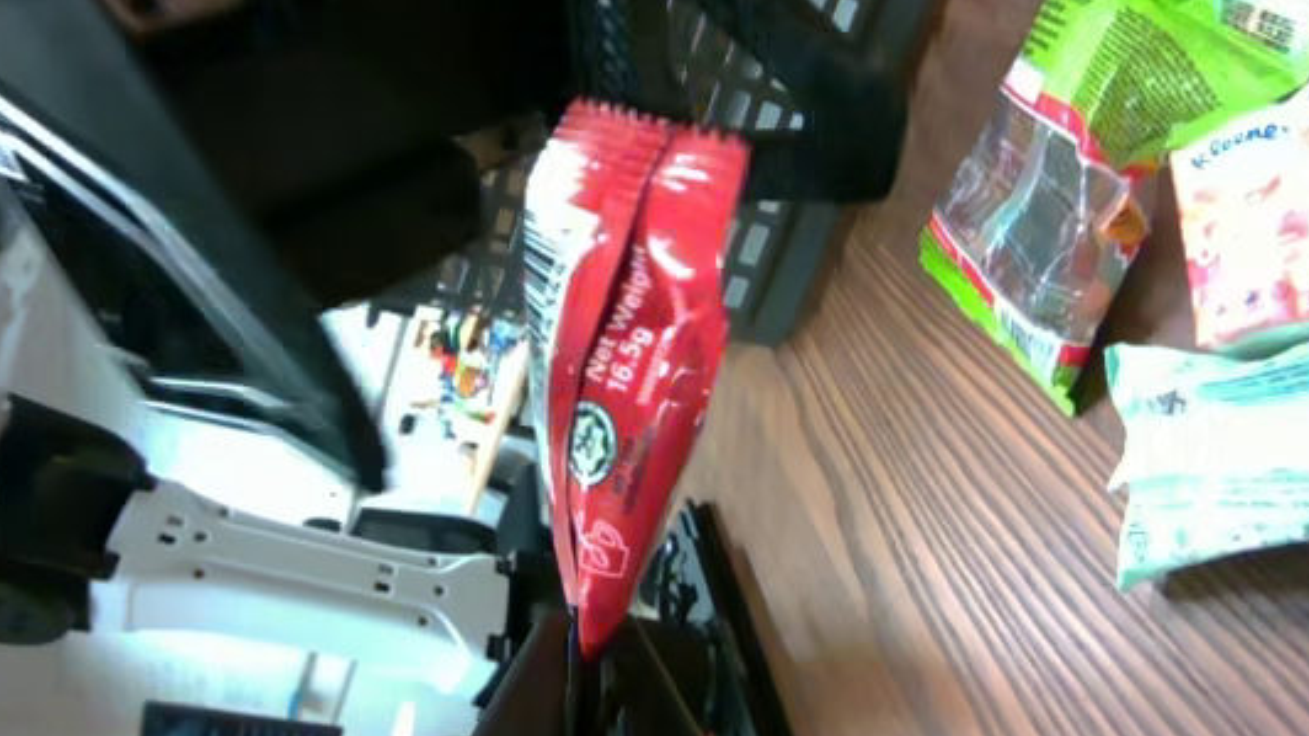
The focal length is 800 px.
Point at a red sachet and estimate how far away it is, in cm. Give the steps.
Position in the image: (633, 188)
Endpoints: (584, 653), (644, 120)
Size in pixels = √((644 - 584)² + (653 - 120)²) = 536 px
Actual size ≈ 5.2 cm
Depth = focal length · actual size / size in pixels = 800 · 5.2 / 536 = 7.8 cm
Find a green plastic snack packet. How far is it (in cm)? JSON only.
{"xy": [1179, 35], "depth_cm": 26.4}
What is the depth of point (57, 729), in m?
2.769
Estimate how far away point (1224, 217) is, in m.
0.240
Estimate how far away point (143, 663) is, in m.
2.802
